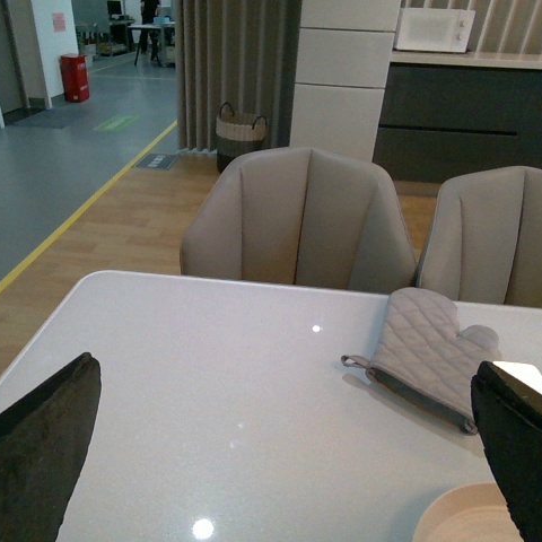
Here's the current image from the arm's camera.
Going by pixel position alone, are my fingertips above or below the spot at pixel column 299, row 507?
above
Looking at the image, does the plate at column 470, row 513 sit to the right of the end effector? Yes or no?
yes
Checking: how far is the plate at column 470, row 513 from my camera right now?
42.9 cm
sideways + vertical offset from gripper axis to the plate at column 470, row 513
21.1 cm to the right, 34.2 cm down
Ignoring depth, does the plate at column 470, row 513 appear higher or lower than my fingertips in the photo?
lower
